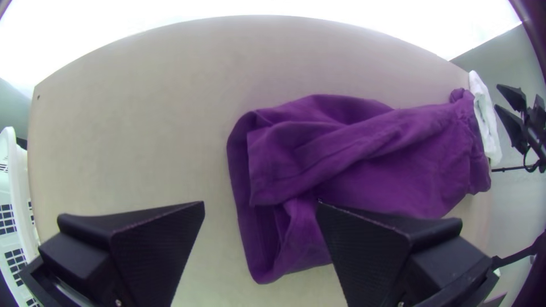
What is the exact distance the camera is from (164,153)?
0.508 ft

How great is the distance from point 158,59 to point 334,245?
21.1 cm

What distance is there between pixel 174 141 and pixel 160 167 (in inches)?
1.02

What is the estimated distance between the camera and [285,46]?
7.31 inches

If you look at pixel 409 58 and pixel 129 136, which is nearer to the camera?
pixel 129 136

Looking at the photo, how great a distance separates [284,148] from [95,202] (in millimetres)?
181

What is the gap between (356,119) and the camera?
0.163 m

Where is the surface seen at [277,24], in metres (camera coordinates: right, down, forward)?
(0.021, -0.153, 0.188)

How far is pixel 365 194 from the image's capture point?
13.4 cm

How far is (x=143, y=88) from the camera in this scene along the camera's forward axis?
155 millimetres

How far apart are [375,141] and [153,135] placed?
183 mm

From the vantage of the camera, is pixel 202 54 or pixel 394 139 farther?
pixel 202 54

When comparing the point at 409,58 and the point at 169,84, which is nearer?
the point at 169,84

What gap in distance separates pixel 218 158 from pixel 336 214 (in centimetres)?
10.9

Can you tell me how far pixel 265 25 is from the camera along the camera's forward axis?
0.185 meters

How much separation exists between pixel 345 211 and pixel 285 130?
0.070 metres

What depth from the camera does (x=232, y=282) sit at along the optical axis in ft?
0.504

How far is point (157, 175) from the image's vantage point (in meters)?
0.152

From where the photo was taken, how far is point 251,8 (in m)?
0.187

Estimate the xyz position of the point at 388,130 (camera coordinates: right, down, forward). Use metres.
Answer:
(0.106, -0.022, 0.134)

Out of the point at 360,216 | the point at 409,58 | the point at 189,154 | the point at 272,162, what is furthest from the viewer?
the point at 409,58

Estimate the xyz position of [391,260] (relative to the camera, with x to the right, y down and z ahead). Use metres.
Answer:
(0.042, 0.033, 0.046)

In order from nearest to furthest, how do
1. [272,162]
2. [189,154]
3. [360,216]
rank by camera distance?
[360,216] → [272,162] → [189,154]
